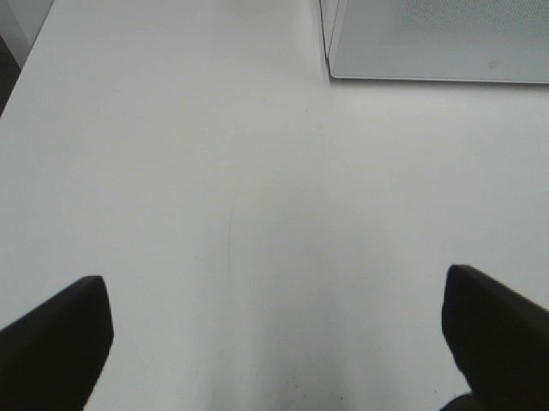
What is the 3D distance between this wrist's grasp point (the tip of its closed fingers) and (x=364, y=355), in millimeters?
234

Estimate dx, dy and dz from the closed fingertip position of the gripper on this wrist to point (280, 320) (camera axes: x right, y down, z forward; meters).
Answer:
(0.006, 0.074, 0.213)

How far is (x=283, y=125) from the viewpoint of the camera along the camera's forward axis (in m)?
0.447

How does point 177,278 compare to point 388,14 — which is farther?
point 388,14

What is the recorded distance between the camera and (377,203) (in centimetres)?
39.8

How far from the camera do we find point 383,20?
40.8 centimetres

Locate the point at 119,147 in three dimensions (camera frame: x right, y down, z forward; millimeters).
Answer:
(-153, -39, 424)

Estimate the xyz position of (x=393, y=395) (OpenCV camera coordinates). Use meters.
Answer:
(0.087, 0.150, 0.308)

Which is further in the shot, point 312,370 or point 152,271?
point 152,271

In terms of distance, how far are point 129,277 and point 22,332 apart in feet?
0.898

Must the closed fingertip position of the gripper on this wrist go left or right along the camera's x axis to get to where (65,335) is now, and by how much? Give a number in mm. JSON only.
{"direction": "left", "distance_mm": 47}

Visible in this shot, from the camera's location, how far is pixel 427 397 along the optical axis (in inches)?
12.14

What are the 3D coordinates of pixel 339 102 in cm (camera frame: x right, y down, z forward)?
(7.3, -9.3, 46.7)

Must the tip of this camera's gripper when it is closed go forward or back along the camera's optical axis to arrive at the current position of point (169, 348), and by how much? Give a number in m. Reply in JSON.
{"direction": "forward", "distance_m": 0.200}

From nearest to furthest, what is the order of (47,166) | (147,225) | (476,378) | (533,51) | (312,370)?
(476,378) → (312,370) → (147,225) → (47,166) → (533,51)

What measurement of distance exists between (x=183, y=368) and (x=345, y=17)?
34.1cm

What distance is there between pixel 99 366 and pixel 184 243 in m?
0.256

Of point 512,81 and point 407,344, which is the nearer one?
point 407,344

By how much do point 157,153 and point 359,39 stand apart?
0.762 feet

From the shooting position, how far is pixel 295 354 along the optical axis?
0.321 meters

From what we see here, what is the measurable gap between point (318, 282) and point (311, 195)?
8.5 centimetres

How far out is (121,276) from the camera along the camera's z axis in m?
0.351

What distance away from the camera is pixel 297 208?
392 mm

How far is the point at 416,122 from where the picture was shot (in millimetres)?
455

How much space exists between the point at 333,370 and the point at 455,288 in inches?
9.06

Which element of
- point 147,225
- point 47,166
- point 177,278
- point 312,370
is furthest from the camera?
point 47,166

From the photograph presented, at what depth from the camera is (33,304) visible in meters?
0.336
